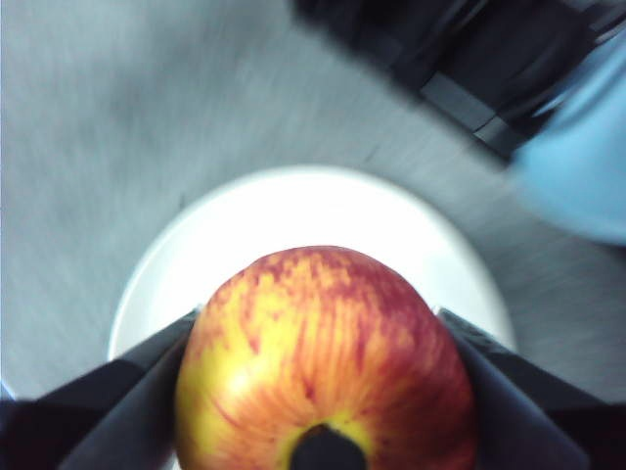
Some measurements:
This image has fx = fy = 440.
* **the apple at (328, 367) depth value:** 8.1cm
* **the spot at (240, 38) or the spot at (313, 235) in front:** the spot at (313, 235)
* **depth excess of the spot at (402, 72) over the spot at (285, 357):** 18.0cm
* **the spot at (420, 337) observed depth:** 8.8cm
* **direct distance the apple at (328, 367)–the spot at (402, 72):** 22.1cm
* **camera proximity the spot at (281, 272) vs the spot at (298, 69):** the spot at (281, 272)
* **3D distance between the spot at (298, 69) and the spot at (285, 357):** 24.5cm
